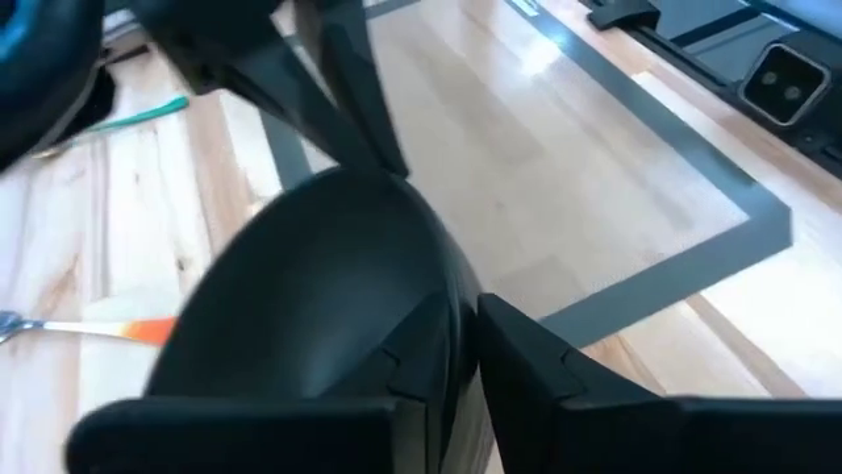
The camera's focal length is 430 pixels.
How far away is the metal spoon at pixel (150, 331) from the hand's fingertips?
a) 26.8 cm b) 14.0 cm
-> a)
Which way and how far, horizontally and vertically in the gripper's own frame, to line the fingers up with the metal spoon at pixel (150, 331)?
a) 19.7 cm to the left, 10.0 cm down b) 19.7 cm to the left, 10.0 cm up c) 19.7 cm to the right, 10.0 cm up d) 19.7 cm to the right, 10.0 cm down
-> a)
